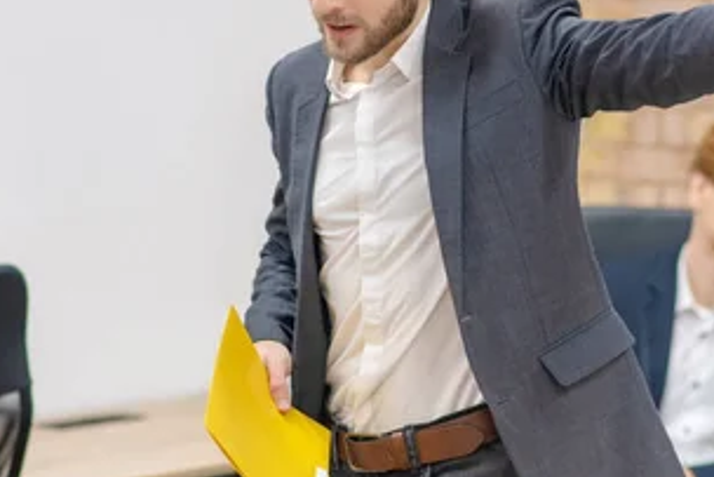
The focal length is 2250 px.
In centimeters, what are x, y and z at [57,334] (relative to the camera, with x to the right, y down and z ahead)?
(-62, 20, 470)

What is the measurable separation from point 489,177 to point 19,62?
2.23 m

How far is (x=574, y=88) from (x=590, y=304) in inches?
10.3

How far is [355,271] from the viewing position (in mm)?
2659

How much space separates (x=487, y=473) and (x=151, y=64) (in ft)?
8.00

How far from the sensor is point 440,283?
8.56ft

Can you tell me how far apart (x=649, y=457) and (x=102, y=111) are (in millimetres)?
2367

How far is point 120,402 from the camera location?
4.84m

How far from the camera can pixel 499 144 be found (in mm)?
2573

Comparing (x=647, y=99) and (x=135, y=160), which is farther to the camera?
(x=135, y=160)

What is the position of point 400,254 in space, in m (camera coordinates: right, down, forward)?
(0.05, 0.02, 2.63)

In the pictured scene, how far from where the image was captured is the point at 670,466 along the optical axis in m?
2.64

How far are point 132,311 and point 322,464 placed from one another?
7.40 ft

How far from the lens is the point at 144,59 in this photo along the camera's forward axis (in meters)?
4.84

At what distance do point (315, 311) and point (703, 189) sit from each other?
1754mm

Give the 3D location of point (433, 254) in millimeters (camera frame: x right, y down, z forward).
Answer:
(88, 19, 2612)

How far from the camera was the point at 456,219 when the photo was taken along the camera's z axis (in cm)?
256

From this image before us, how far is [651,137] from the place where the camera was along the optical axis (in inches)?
207

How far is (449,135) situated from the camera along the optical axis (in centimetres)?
258

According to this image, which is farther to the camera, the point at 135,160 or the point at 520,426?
the point at 135,160
